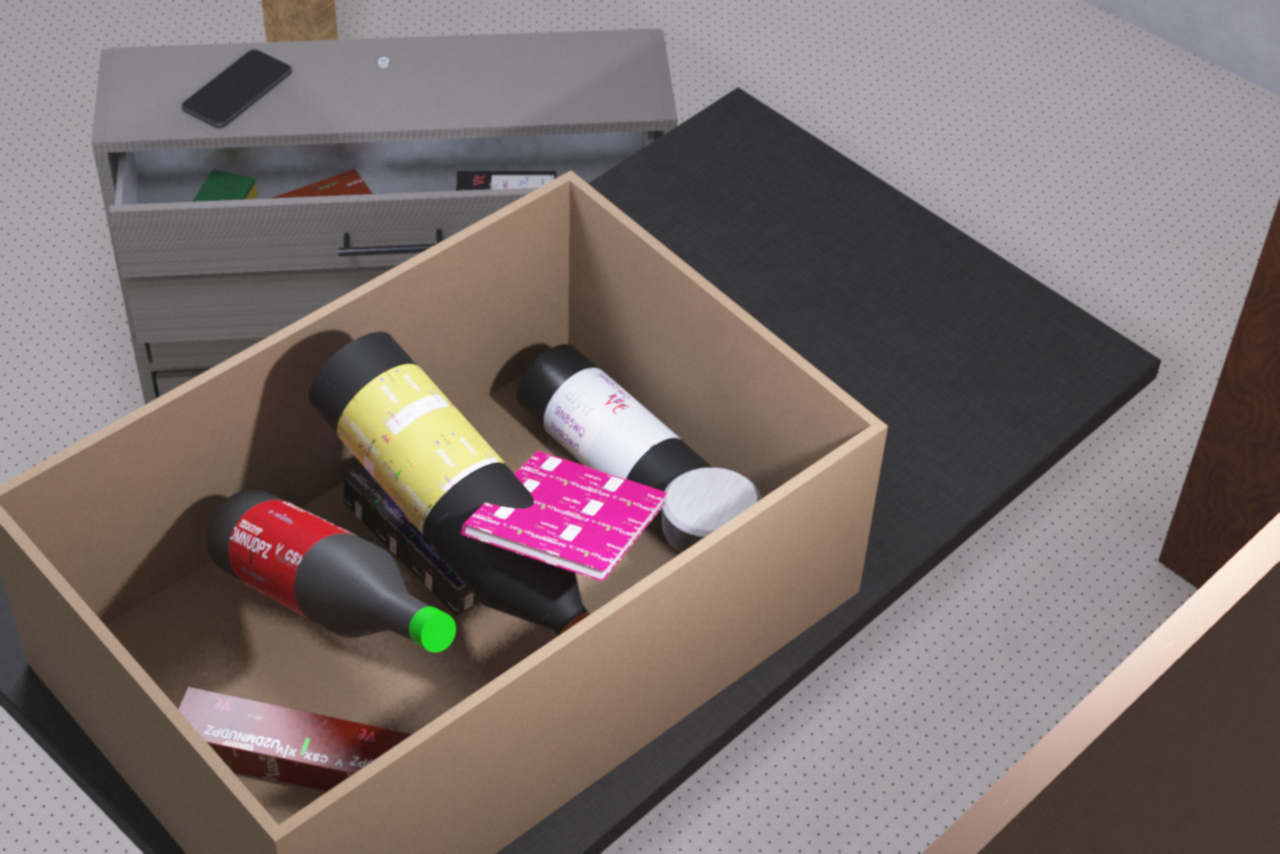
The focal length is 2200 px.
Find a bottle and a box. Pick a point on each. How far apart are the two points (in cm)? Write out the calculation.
Bottle: pixel (439, 475), depth: about 174.3 cm
Box: pixel (285, 739), depth: about 177.6 cm
Offset across the image: about 24.9 cm
Depth offset = 177.6 - 174.3 = 3.3 cm
Distance = sqrt(offset across the image^2 + depth offset^2) = sqrt(24.9^2 + 3.3^2) = 25.1 cm
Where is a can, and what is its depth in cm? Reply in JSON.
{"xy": [704, 504], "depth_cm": 186.8}
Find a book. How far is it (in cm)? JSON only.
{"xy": [570, 516], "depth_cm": 174.1}
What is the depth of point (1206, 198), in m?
3.713
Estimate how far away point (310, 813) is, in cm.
152.4
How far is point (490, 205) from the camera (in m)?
2.703
